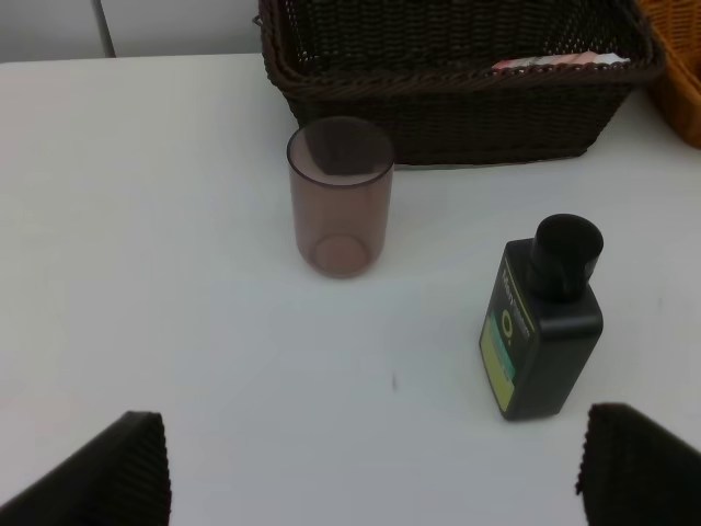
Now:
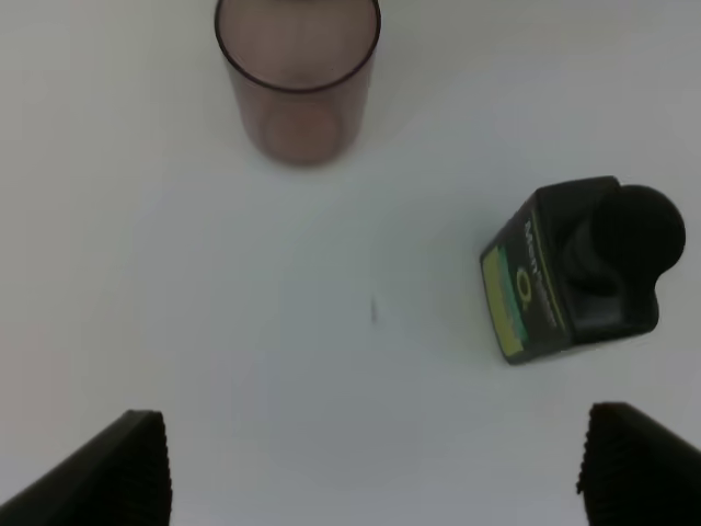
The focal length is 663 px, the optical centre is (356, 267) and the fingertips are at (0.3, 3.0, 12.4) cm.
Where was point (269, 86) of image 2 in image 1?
[320, 183]
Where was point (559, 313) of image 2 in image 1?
[529, 321]
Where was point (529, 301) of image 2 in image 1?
[511, 334]
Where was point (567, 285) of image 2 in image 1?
[533, 297]
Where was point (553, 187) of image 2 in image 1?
[518, 242]
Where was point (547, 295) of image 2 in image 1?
[521, 313]
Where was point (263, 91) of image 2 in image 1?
[315, 189]
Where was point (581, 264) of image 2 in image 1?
[537, 269]
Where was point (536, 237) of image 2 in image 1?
[509, 276]
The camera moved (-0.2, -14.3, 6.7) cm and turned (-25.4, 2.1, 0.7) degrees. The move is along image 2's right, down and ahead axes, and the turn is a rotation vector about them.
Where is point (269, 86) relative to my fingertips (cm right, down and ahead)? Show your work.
Match in image 1: (320, 183)
Lens distortion: small
With the camera's turn undone = (320, 183) rotated by (25.4, -2.1, -0.7) degrees = (283, -157)
Disparity in y = -157 − 86 = -243 px
Pixels from centre = -157 − 267 = -424 px
Depth = (focal length × move down − pixels from centre × move ahead) / disparity = (663 × (-14.3) − (-424) × 6.7) / (-243) = (-9480.9 − (-2840.8)) / (-243) = -6640.1 / (-243) = 27.3 cm
Right of the camera = (x − centre x) × depth / focal length = (269 − 356) × 27.3 / 663 = -3.6 cm
Down from the camera = (y − centre y) × depth / focal length = (86 − 267) × 27.3 / 663 = -7.5 cm
Offset = (right, down, depth) − fingertips = (-3.6, -7.5, 27.3) − (0.3, 3.0, 12.4) = (-3.9, -10.5, 14.9) cm
Between the fingers? no
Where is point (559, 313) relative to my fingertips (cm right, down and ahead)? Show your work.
Match in image 1: (529, 321)
Lens distortion: small
With the camera's turn undone = (529, 321) rotated by (25.4, -2.1, -0.7) degrees = (512, 15)
Disparity in y = 15 − 313 = -298 px
Pixels from centre = 15 − 267 = -252 px
Depth = (focal length × move down − pixels from centre × move ahead) / disparity = (663 × (-14.3) − (-252) × 6.7) / (-298) = (-9480.9 − (-1688.4)) / (-298) = -7792.5 / (-298) = 26.1 cm
Right of the camera = (x − centre x) × depth / focal length = (559 − 356) × 26.1 / 663 = 8.0 cm
Down from the camera = (y − centre y) × depth / focal length = (313 − 267) × 26.1 / 663 = 1.8 cm
Offset = (right, down, depth) − fingertips = (8.0, 1.8, 26.1) − (0.3, 3.0, 12.4) = (7.7, -1.2, 13.7) cm
Between the fingers? no
